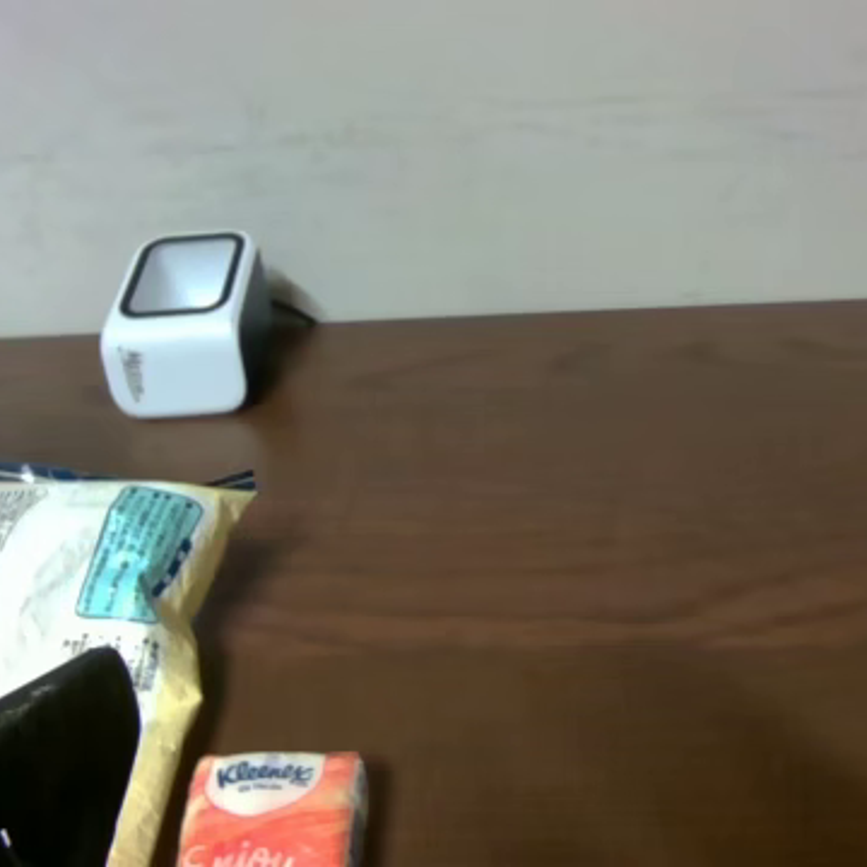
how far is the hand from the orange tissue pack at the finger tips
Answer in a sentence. From the end effector fingertips to the orange tissue pack it is 16.8 centimetres.
